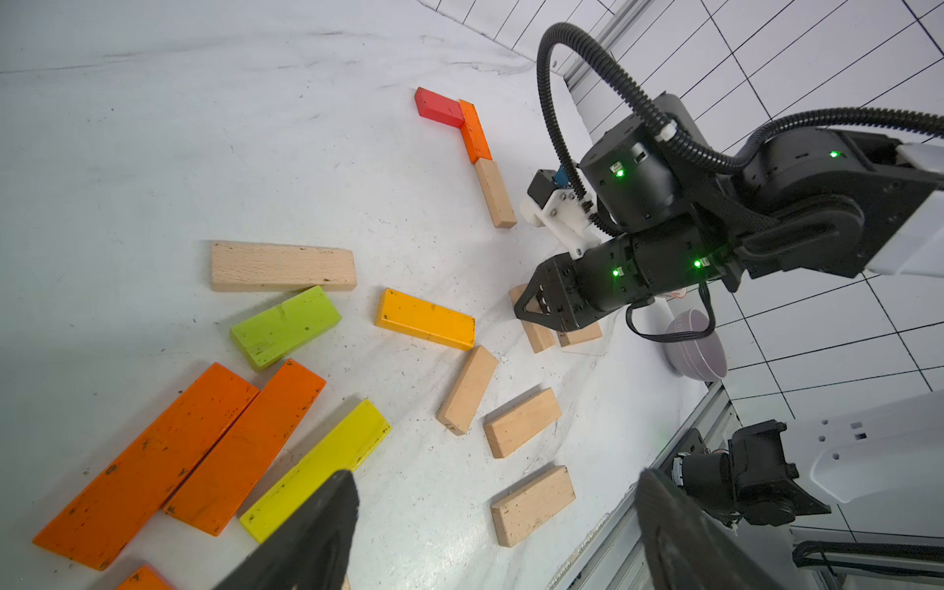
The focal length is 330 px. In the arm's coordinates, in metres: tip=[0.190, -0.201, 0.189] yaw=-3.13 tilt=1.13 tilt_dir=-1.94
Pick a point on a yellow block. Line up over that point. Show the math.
Yellow block: pixel (355, 437)
Going straight down, the gripper lands at: (322, 493)
Error right in the image ~ 0.010 m
Error up in the image ~ 0.031 m
Image right, in the arm's axes = (cos(yaw), sin(yaw)) = (cos(-3.13), sin(-3.13)) = (-1.000, -0.012)
Image up, in the arm's axes = (-sin(yaw), cos(yaw)) = (0.012, -1.000)
Move = error right * image right + error up * image up = 0.010 * (-1.000, -0.012) + 0.031 * (0.012, -1.000) = (-0.010, -0.031) m
Target = tip + move = (0.190, -0.201) + (-0.010, -0.031) = (0.180, -0.232) m
Distance to move = sqrt((-0.010)**2 + (-0.031)**2) = 0.033 m
Already lined up (within 0.02 m)? 0.033 >= 0.02, so no
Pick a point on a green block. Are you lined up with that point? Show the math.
Green block: pixel (286, 326)
Going straight down, the gripper lands at: (322, 493)
Error right in the image ~ -0.049 m
Error up in the image ~ 0.091 m
Image right, in the arm's axes = (cos(yaw), sin(yaw)) = (cos(-3.13), sin(-3.13)) = (-1.000, -0.012)
Image up, in the arm's axes = (-sin(yaw), cos(yaw)) = (0.012, -1.000)
Move = error right * image right + error up * image up = -0.049 * (-1.000, -0.012) + 0.091 * (0.012, -1.000) = (0.050, -0.090) m
Target = tip + move = (0.190, -0.201) + (0.050, -0.090) = (0.240, -0.291) m
Distance to move = sqrt(0.050**2 + (-0.090)**2) = 0.103 m
Lined up (within 0.02 m)? 0.103 >= 0.02, so no
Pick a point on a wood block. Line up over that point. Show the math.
Wood block: pixel (250, 267)
Going straight down, the gripper lands at: (322, 493)
Error right in the image ~ -0.079 m
Error up in the image ~ 0.123 m
Image right, in the arm's axes = (cos(yaw), sin(yaw)) = (cos(-3.13), sin(-3.13)) = (-1.000, -0.012)
Image up, in the arm's axes = (-sin(yaw), cos(yaw)) = (0.012, -1.000)
Move = error right * image right + error up * image up = -0.079 * (-1.000, -0.012) + 0.123 * (0.012, -1.000) = (0.080, -0.122) m
Target = tip + move = (0.190, -0.201) + (0.080, -0.122) = (0.270, -0.323) m
Distance to move = sqrt(0.080**2 + (-0.122)**2) = 0.146 m
Already lined up (within 0.02 m)? 0.146 >= 0.02, so no
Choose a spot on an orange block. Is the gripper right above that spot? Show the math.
Orange block: pixel (106, 515)
Going straight down, the gripper lands at: (322, 493)
Error right in the image ~ -0.094 m
Error up in the image ~ -0.009 m
Image right, in the arm's axes = (cos(yaw), sin(yaw)) = (cos(-3.13), sin(-3.13)) = (-1.000, -0.012)
Image up, in the arm's axes = (-sin(yaw), cos(yaw)) = (0.012, -1.000)
Move = error right * image right + error up * image up = -0.094 * (-1.000, -0.012) + (-0.009) * (0.012, -1.000) = (0.094, 0.010) m
Target = tip + move = (0.190, -0.201) + (0.094, 0.010) = (0.284, -0.191) m
Distance to move = sqrt(0.094**2 + 0.010**2) = 0.095 m
Lined up (within 0.02 m)? 0.095 >= 0.02, so no
